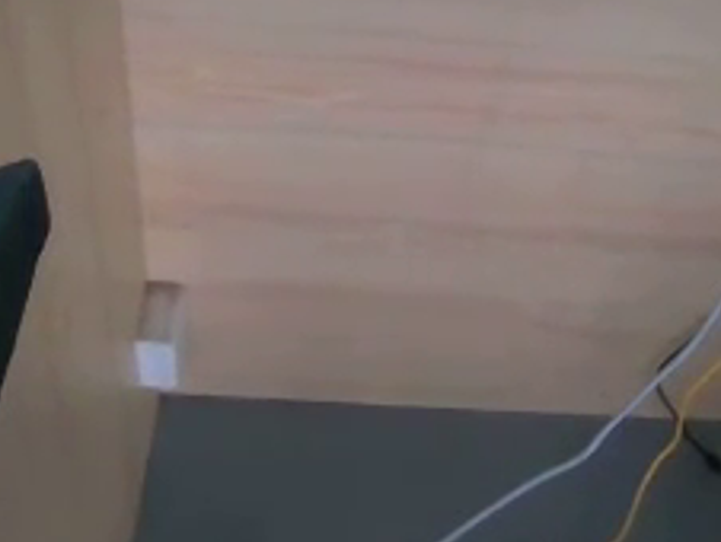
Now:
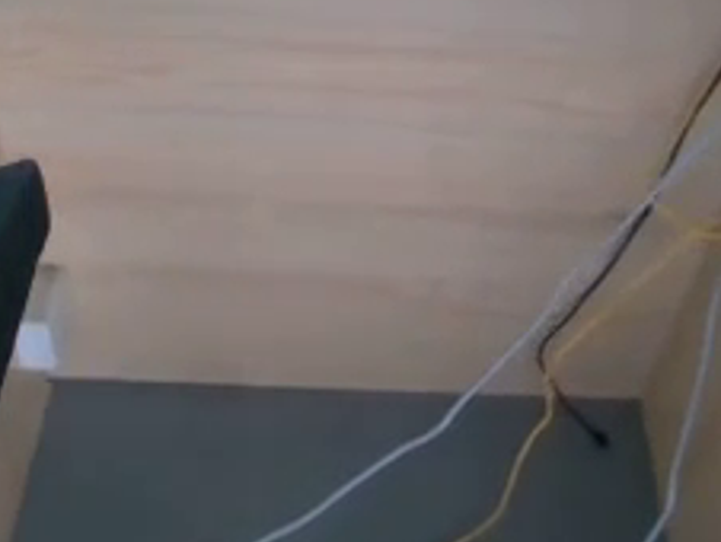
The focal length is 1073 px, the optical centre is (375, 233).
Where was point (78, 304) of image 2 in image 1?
[200, 322]
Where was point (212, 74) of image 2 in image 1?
[365, 96]
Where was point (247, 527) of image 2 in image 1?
out of view
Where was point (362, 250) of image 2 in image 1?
[492, 272]
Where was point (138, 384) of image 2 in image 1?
[249, 402]
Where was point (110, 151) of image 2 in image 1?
[250, 171]
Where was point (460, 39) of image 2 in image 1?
[622, 65]
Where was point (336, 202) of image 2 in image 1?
[473, 224]
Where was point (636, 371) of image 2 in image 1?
out of view
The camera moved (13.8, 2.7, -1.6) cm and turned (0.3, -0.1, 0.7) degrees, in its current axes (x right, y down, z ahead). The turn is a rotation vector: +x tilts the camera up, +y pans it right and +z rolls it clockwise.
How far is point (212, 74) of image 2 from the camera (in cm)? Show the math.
Match in image 1: (365, 96)
Lens distortion: small
Without the rotation = (365, 96) rotated by (-0.3, 0.1, -0.7) degrees = (365, 102)
Disparity in x = 365 - 212 = 153 px
Pixels from centre = 365 - 375 = -10 px
Depth = (focal length * move right - pixels from centre * move ahead) / disparity = (1073 * 13.8 - (-10) * (-1.6)) / 153 = (14807.4 - 16) / 153 = 14791.4 / 153 = 96.7 cm
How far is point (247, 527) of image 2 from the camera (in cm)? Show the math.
Match in image 1: out of view, so can't triangulate
Depth by eye: about 116.9 cm
